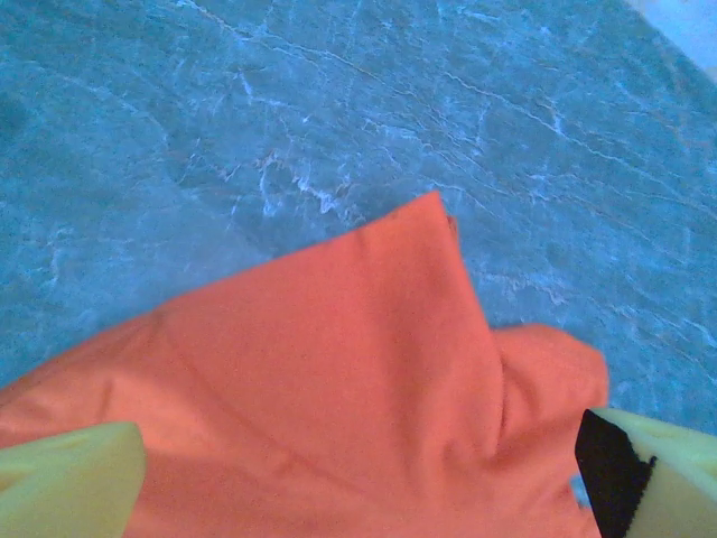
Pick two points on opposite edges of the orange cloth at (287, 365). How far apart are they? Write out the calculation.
Physical span ≈ 25.1 cm
Endpoints: (44, 365), (604, 365)
Span in the image = 604 - 44 = 560 px
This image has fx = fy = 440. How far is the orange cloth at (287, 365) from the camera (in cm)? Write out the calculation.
Distance from the camera = focal length × physical span / span in the image = 440 × 25.1 / 560 = 19.7 cm
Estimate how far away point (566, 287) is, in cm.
22.5
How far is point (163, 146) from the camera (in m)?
0.184
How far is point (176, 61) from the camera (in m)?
0.190
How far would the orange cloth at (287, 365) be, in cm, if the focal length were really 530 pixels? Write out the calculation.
Distance from the camera = focal length × physical span / span in the image = 530 × 25.1 / 560 = 23.8 cm
